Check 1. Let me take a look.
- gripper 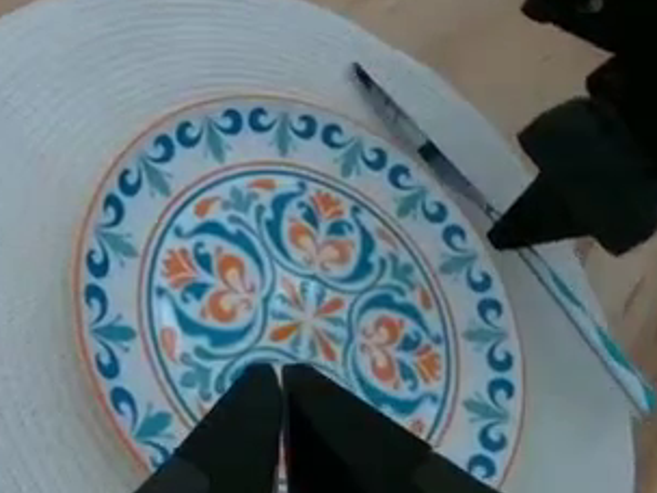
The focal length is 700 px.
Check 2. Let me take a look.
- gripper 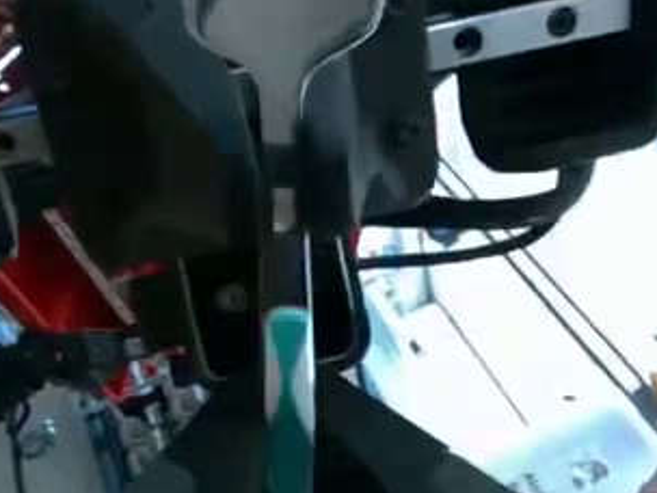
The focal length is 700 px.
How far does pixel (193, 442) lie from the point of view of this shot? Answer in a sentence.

The camera is 7.4 centimeters from pixel (193, 442).

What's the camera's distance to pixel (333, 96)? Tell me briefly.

Depth: 10.6 centimeters.

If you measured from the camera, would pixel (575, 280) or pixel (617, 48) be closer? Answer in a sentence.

Pixel (617, 48) is nearer.

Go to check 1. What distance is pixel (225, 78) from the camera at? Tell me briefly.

Somewhere near 34.4 centimeters.

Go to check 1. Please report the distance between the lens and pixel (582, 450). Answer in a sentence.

Its depth is about 35.5 centimeters.

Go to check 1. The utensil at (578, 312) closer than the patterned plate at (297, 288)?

no

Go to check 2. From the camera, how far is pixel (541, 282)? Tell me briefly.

Roughly 386.2 centimeters from the viewpoint.

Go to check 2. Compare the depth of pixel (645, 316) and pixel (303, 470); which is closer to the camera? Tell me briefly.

pixel (303, 470)

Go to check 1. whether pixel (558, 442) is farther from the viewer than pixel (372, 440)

yes

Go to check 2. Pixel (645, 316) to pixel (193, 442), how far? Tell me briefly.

Somewhere around 375.2 centimeters.

